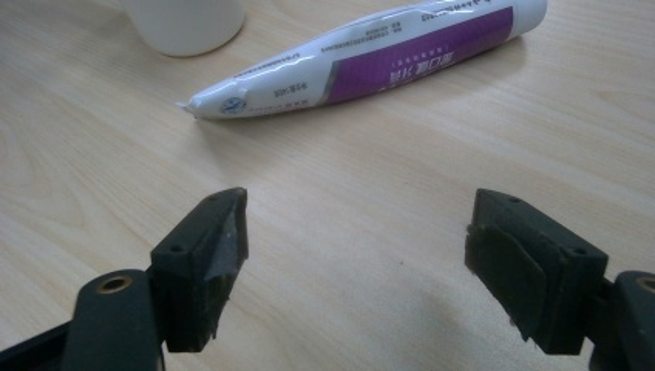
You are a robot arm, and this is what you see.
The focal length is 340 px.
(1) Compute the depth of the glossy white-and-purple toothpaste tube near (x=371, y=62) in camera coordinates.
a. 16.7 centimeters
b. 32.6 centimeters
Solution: a. 16.7 centimeters
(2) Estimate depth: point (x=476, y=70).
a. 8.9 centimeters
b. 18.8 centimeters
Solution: b. 18.8 centimeters
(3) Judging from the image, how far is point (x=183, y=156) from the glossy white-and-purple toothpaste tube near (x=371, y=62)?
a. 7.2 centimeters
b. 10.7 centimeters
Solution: b. 10.7 centimeters
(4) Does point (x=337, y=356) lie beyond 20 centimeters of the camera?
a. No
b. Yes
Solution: a. No
